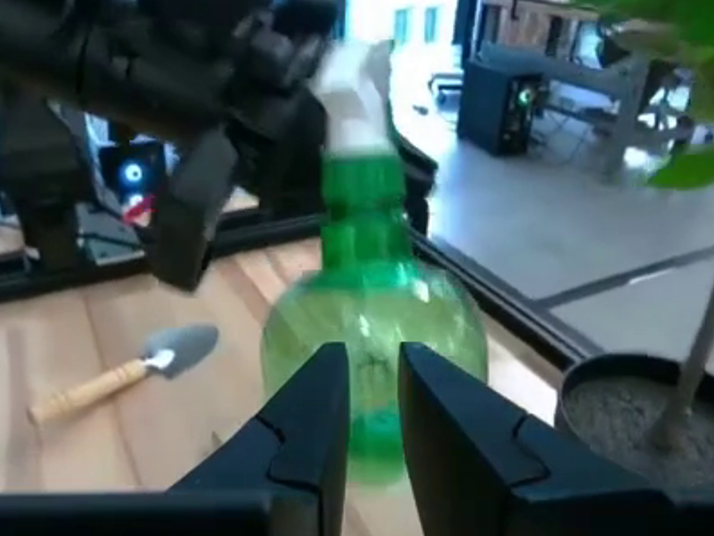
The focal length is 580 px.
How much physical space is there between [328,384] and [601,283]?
8.294ft

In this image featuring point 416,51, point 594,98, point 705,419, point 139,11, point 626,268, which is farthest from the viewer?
point 416,51

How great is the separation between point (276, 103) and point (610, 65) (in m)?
3.629

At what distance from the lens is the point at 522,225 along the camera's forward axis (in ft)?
9.421

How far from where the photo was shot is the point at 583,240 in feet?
9.077

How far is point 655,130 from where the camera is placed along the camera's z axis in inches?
137.06

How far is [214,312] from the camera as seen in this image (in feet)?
1.844

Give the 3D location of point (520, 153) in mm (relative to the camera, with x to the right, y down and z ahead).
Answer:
(1035, -727, 3777)

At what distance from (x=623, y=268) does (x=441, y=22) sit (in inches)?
116.80

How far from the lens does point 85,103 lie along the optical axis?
246 millimetres

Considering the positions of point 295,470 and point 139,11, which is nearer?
point 295,470

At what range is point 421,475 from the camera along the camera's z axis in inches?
3.59

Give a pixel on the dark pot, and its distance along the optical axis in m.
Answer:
(677, 430), 0.321 m

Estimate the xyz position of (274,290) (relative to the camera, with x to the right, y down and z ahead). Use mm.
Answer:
(-86, 23, 601)

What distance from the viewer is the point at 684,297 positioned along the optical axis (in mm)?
2359

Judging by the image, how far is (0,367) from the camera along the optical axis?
0.474 m

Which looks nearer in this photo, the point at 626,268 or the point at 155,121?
the point at 155,121

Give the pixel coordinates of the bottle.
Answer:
[373,330]

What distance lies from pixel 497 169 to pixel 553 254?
1037 millimetres
